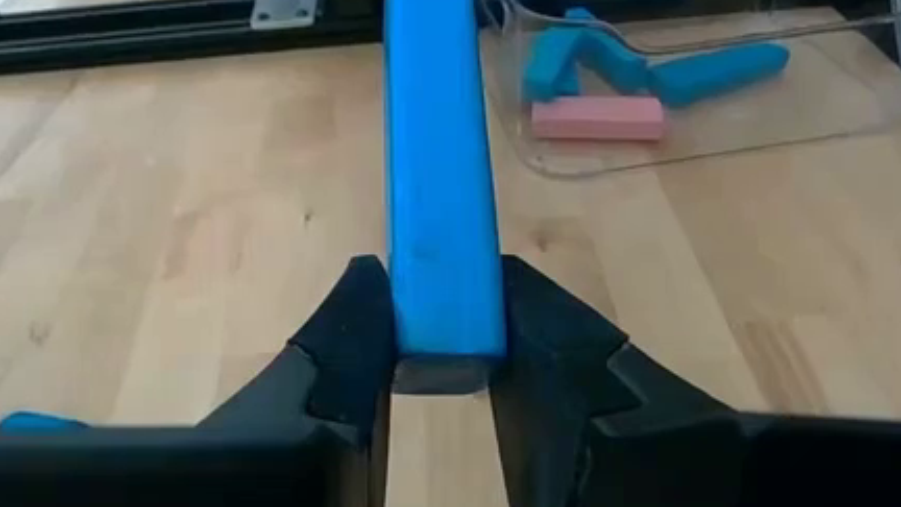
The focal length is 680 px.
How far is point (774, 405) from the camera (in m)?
0.28
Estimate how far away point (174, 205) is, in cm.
40.8
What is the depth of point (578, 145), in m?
0.41
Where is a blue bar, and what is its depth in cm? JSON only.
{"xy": [443, 199], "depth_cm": 9.3}
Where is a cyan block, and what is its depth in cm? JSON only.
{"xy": [693, 80], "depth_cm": 42.7}
